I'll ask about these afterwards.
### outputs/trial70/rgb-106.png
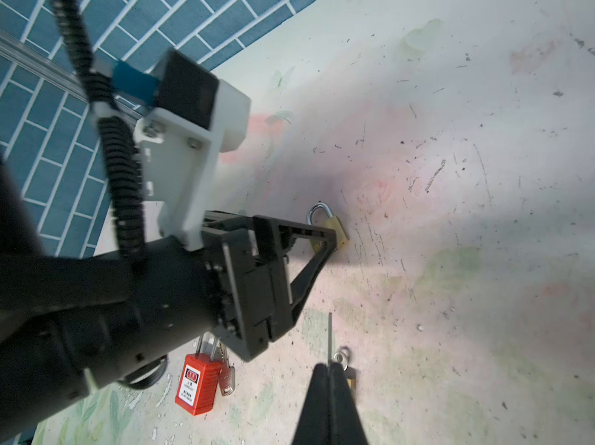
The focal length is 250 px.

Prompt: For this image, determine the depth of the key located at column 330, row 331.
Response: 8.2 in

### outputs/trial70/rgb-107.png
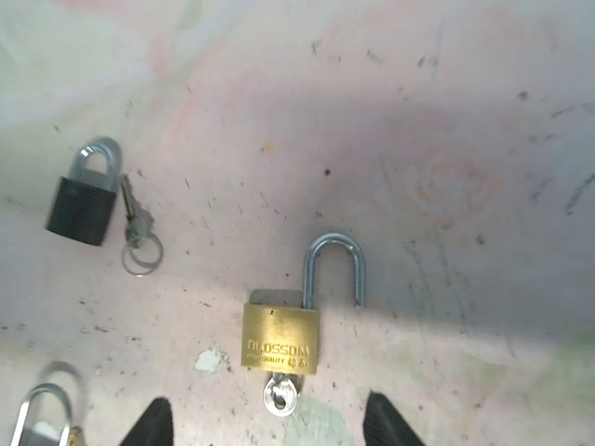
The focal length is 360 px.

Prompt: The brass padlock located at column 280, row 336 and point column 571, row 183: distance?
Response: 5.7 in

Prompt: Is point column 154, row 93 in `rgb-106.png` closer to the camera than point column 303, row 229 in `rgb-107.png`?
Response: Yes

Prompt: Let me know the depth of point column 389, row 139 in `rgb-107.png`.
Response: 7.1 in

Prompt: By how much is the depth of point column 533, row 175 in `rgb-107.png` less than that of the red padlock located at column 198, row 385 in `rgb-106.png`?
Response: 3.5 in

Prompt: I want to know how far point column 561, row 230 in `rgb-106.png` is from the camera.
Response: 5.4 in

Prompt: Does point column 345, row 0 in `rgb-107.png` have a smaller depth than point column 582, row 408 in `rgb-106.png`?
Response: No

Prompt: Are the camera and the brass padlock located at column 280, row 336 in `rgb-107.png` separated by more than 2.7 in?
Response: Yes

